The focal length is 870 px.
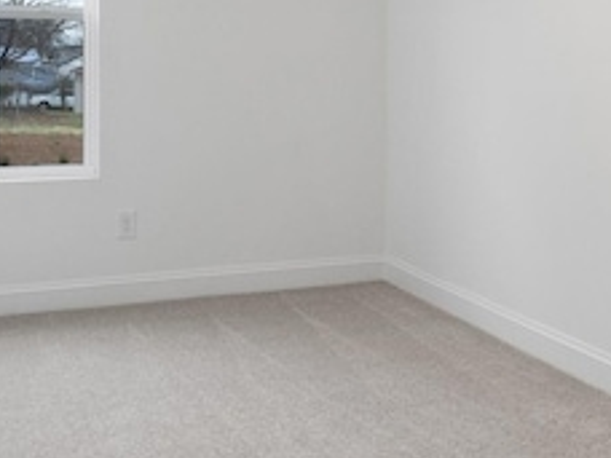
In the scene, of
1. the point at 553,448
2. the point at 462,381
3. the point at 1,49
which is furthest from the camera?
the point at 1,49

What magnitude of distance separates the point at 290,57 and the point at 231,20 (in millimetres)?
362

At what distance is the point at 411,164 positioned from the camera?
4.40m

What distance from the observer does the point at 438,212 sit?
165 inches

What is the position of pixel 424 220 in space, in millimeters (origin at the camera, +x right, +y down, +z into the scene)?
(590, -52, 4320)

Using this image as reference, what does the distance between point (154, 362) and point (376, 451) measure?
1.12 metres

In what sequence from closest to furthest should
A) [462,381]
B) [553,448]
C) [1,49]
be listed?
[553,448] → [462,381] → [1,49]

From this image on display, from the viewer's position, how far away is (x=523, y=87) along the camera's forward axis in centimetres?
346

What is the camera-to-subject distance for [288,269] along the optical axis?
14.9 feet

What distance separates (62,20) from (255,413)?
2.15m

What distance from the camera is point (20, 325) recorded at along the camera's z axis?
13.0 feet

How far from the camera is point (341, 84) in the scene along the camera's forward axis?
4506mm

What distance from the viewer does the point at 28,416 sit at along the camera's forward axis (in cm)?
302

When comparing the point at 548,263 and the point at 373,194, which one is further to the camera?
the point at 373,194

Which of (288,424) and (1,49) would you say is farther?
(1,49)

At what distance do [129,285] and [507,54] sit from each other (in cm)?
209

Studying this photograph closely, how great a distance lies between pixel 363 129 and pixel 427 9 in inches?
30.0

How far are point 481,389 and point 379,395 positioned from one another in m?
0.37

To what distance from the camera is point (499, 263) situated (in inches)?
147

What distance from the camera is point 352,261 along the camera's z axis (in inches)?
184

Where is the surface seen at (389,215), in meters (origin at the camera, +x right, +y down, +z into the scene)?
(0.45, -0.09, 4.66)

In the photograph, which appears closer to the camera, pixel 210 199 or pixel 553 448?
pixel 553 448

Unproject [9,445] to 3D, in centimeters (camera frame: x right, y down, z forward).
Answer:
(-89, 64, 281)
